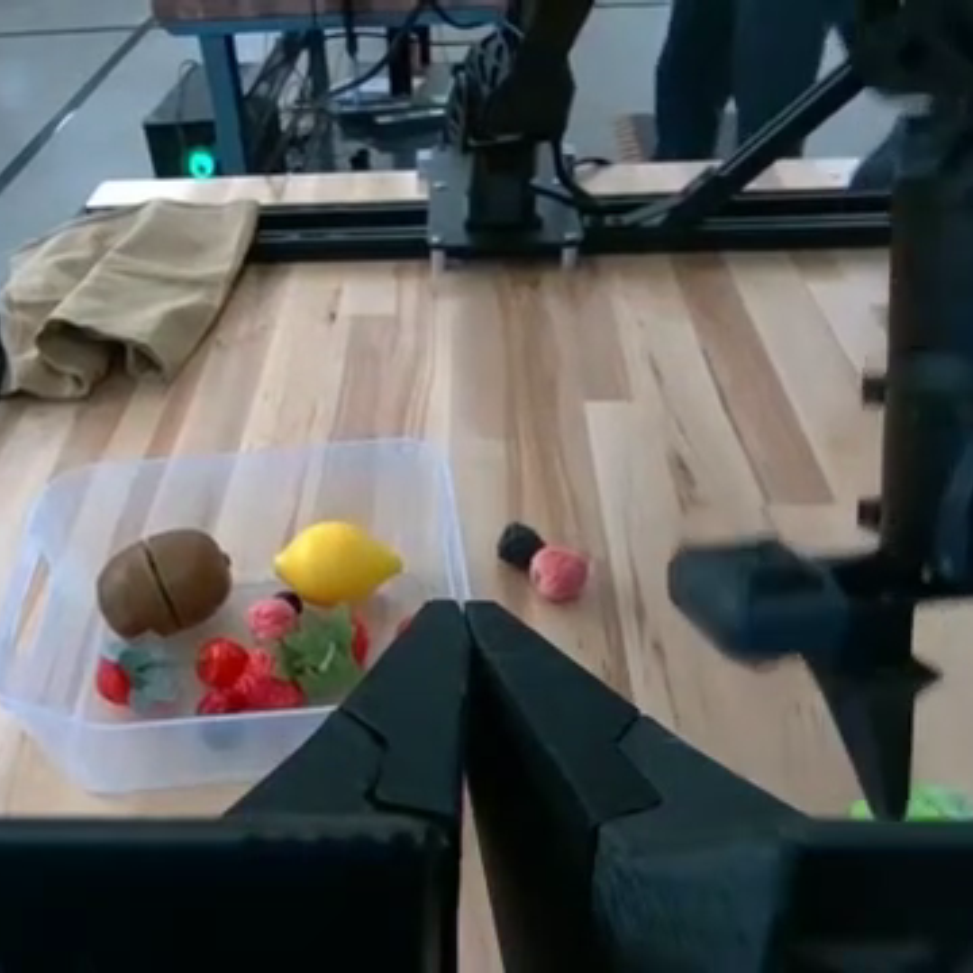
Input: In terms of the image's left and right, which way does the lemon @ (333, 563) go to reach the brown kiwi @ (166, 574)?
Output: left
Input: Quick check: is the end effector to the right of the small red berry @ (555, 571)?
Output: no
